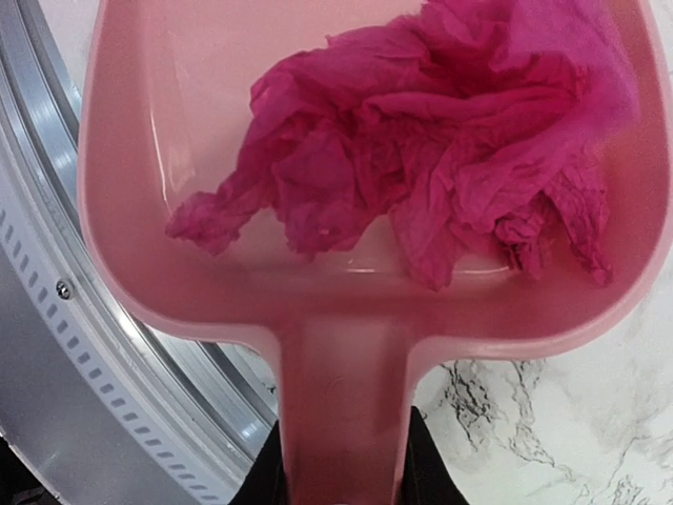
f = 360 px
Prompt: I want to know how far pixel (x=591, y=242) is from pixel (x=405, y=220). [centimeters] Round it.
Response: Looks like 4 centimetres.

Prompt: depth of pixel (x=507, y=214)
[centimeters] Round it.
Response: Close to 7 centimetres.

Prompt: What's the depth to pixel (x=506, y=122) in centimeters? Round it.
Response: Looks like 6 centimetres.

